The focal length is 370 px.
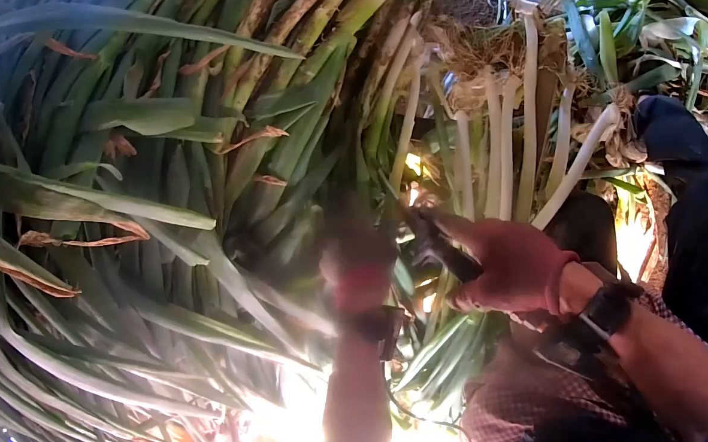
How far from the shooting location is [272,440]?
124.5 cm

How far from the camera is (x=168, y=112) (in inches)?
12.76

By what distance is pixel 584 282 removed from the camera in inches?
10.55

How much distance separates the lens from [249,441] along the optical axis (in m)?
1.243

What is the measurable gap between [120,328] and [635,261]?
0.894 meters

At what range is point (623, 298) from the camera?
0.235m

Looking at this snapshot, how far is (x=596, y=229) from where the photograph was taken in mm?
390

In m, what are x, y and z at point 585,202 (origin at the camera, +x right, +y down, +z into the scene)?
(0.285, -0.027, 0.389)

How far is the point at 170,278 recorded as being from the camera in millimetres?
390

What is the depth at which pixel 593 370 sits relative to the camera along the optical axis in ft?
0.836

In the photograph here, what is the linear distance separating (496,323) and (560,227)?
0.553 feet

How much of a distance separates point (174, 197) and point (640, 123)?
745 mm

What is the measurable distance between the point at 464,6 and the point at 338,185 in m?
0.670

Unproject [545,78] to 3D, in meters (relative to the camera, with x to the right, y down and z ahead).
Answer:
(0.276, -0.216, 0.460)

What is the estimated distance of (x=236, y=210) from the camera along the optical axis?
466 millimetres

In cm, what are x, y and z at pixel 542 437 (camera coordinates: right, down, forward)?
(18.9, 22.5, 29.2)

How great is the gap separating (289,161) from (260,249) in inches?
4.79
